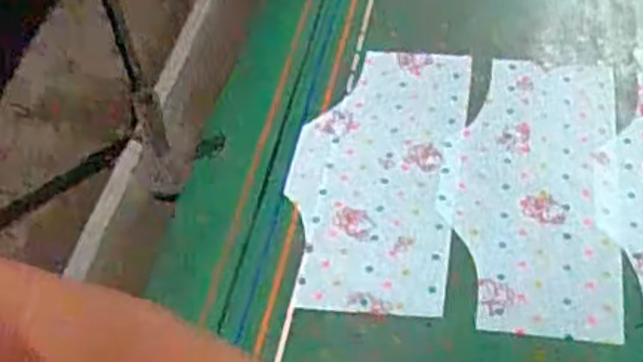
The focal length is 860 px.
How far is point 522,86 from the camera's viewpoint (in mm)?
759

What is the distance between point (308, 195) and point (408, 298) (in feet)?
0.42

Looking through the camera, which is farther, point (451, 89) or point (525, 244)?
point (451, 89)

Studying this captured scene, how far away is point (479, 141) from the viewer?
0.72 metres

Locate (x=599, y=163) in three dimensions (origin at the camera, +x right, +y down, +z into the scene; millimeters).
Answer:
(225, -14, 689)

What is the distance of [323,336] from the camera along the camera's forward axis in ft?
1.99

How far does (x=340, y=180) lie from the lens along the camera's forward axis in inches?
27.60

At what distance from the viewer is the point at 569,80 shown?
2.477ft

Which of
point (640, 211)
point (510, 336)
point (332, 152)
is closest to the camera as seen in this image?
point (510, 336)

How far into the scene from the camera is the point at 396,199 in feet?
2.24

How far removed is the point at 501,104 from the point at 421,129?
74 millimetres

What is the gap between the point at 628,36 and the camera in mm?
788

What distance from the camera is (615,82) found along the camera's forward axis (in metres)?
0.75

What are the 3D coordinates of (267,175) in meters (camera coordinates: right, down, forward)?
(-0.045, -0.004, 0.724)

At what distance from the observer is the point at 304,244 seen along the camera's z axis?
65.8 cm

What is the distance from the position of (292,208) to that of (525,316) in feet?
0.67

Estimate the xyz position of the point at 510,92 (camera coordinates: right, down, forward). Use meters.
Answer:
(0.167, -0.078, 0.756)

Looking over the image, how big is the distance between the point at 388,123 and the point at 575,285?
0.22 metres

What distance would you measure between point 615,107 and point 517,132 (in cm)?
9.0

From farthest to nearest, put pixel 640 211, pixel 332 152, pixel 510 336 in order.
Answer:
1. pixel 332 152
2. pixel 640 211
3. pixel 510 336

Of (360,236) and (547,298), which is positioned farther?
(360,236)

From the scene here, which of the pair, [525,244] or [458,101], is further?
[458,101]

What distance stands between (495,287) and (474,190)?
0.10m
